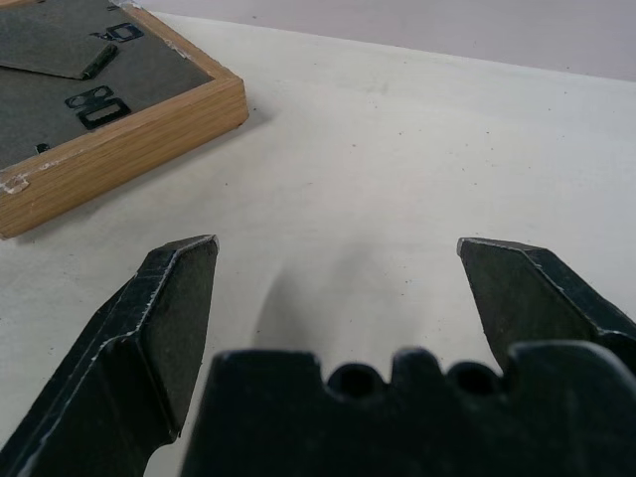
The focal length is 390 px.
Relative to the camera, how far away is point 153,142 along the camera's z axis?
0.16m

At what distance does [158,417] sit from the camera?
6.7cm

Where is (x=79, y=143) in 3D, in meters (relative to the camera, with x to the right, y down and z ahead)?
(-0.085, -0.035, 0.142)

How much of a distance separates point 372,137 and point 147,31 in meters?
0.13

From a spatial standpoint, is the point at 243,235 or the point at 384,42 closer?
the point at 243,235

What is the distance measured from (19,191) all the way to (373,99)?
148 mm

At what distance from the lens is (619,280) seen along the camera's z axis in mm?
123

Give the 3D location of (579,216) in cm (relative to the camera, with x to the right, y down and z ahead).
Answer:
(9.7, -0.8, 14.2)

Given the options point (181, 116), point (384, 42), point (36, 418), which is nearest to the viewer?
point (36, 418)

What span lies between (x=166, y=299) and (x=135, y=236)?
0.08 m

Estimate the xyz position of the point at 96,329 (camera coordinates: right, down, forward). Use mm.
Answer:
(-34, 14, 60)

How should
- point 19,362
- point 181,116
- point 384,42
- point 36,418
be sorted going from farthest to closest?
point 384,42 → point 181,116 → point 19,362 → point 36,418

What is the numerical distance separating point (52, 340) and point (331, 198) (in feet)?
0.34

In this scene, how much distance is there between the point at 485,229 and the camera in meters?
0.14

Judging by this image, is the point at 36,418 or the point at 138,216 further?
the point at 138,216

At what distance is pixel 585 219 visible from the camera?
0.14 m

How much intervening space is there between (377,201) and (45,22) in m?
0.21

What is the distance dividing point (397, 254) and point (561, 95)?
0.424 feet

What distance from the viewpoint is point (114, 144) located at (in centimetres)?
14.7

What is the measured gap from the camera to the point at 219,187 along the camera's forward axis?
0.15 metres

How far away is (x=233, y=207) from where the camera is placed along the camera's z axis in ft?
0.49

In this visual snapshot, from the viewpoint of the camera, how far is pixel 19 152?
5.57 inches

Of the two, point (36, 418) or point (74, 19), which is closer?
point (36, 418)
